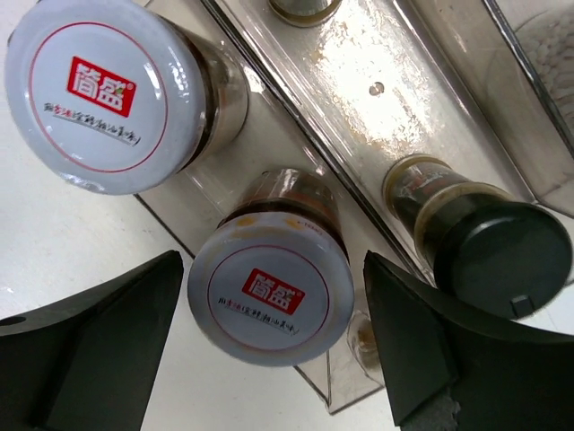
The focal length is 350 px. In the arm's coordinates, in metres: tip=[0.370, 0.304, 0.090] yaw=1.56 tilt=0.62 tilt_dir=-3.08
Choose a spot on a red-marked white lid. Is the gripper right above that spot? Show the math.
Red-marked white lid: at (104, 84)
Going straight down, the gripper lands at: (272, 259)
Gap right in the image ≈ -0.049 m
Gap up in the image ≈ 0.066 m
Image right, in the arm's axes = (cos(yaw), sin(yaw)) = (cos(1.56), sin(1.56)) = (0.011, 1.000)
Image up, in the arm's axes = (-sin(yaw), cos(yaw)) = (-1.000, 0.011)
Move = gap right × image right + gap up × image up = -0.049 × (0.011, 1.000) + 0.066 × (-1.000, 0.011) = (-0.067, -0.048) m
New position = tip + move = (0.370, 0.304) + (-0.067, -0.048) = (0.303, 0.256) m
Length of the move = √((-0.067)² + (-0.048)²) = 0.082 m
Lined up (within 0.02 m)? 0.082 ≥ 0.02, so no
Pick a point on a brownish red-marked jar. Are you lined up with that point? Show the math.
Brownish red-marked jar: at (497, 251)
Going straight down, the gripper lands at: (272, 259)
Gap right in the image ≈ 0.072 m
Gap up in the image ≈ 0.019 m
Image right, in the arm's axes = (cos(yaw), sin(yaw)) = (cos(1.56), sin(1.56)) = (0.011, 1.000)
Image up, in the arm's axes = (-sin(yaw), cos(yaw)) = (-1.000, 0.011)
Move = gap right × image right + gap up × image up = 0.072 × (0.011, 1.000) + 0.019 × (-1.000, 0.011) = (-0.018, 0.072) m
New position = tip + move = (0.370, 0.304) + (-0.018, 0.072) = (0.352, 0.376) m
Length of the move = √((-0.018)² + 0.072²) = 0.074 m
Lined up (within 0.02 m)? 0.074 ≥ 0.02, so no
